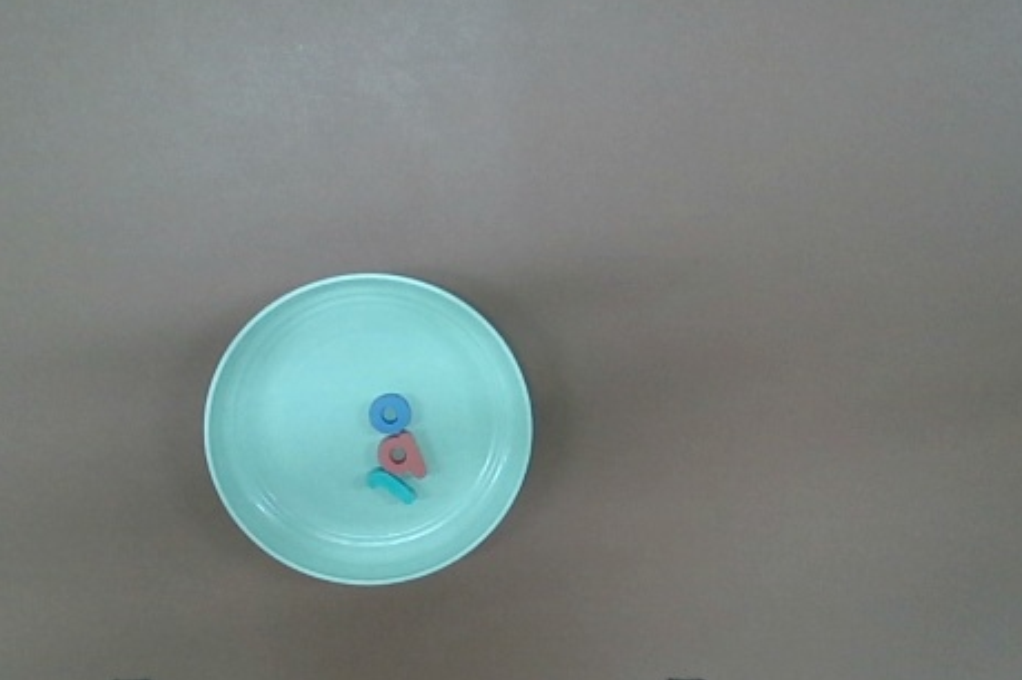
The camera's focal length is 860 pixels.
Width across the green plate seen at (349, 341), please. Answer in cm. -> 19.8 cm
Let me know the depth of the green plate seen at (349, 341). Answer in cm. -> Maybe 53.0 cm.
